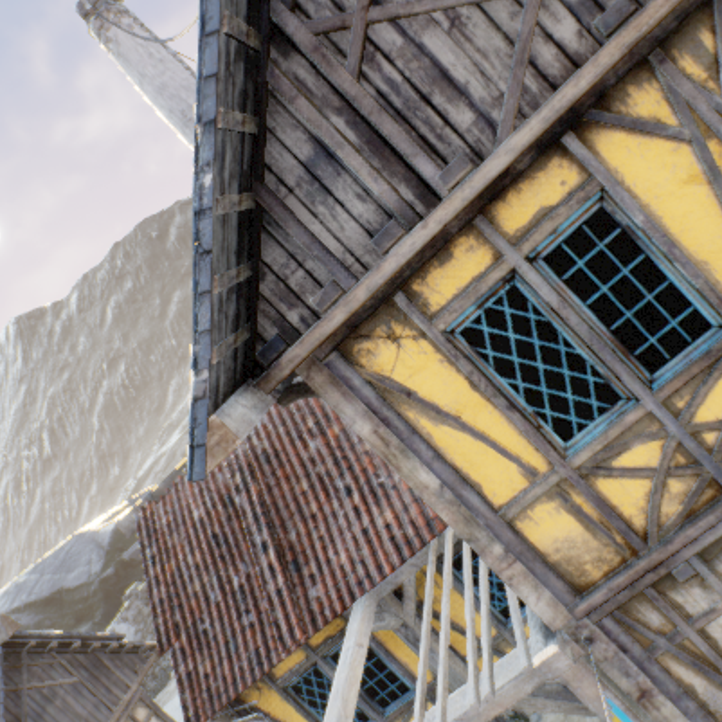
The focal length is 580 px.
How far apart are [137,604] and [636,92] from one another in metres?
27.8

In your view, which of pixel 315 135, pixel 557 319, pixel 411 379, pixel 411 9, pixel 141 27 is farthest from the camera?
pixel 141 27

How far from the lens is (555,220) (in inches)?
147

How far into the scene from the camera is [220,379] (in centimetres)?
376

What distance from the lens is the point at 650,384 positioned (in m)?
4.01

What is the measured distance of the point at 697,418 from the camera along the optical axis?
403 cm

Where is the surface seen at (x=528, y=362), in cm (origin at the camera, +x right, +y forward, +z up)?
(121, 412, 0)

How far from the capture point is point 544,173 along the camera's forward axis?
368 centimetres

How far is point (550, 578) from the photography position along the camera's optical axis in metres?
4.60

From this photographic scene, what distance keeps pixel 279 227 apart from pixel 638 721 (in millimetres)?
4819

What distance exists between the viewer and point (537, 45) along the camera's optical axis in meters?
3.22

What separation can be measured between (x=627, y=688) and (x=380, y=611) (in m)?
4.09

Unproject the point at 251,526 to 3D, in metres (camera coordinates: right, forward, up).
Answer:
(-1.71, 9.71, -2.55)

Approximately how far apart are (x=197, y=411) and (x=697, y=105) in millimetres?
3675

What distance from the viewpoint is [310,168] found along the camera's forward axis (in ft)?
12.1

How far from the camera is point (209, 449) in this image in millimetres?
3731

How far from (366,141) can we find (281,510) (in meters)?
7.25

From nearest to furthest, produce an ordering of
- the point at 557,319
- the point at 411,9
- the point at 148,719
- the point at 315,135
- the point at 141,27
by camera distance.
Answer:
the point at 411,9 < the point at 315,135 < the point at 557,319 < the point at 141,27 < the point at 148,719

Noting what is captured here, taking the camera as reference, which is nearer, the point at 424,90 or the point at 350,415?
the point at 424,90

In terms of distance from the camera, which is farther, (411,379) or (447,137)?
(411,379)

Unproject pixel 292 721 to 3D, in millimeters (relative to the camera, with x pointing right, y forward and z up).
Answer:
(-1002, 9716, -5414)

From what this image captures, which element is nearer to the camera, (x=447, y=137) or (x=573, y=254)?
(x=447, y=137)

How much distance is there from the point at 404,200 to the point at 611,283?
1.55m
